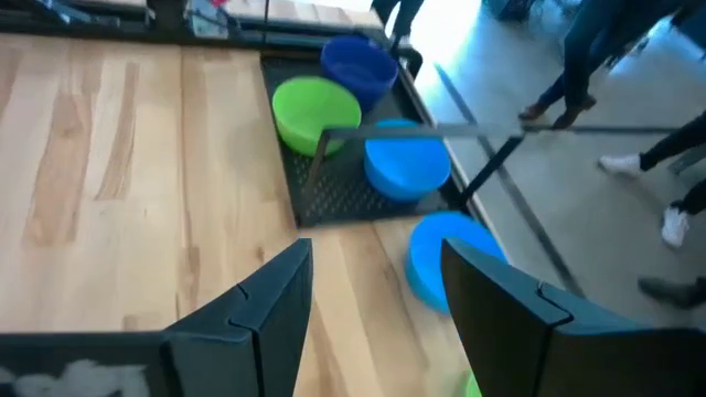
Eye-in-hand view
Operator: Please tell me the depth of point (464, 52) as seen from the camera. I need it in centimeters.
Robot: 260.7
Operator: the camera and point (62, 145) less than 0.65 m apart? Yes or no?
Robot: yes
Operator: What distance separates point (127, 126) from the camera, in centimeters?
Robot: 44.0
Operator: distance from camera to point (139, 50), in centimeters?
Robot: 52.5
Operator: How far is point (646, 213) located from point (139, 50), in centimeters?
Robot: 255.2
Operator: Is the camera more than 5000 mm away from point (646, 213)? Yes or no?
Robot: no
